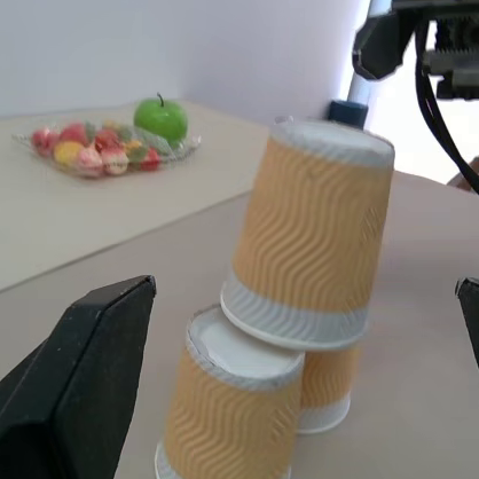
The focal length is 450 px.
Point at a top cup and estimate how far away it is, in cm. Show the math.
Position in the image: (296, 291)
Endpoints: (283, 347), (344, 126)
Span in the image = √((344 − 283)² + (347 − 126)²) = 229 px
Actual span ≈ 9.2 cm
Distance from the camera = focal length × actual span / span in the image = 450 × 9.2 / 229 = 18.1 cm
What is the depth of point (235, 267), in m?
0.195
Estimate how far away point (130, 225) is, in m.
0.448
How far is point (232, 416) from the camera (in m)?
0.177
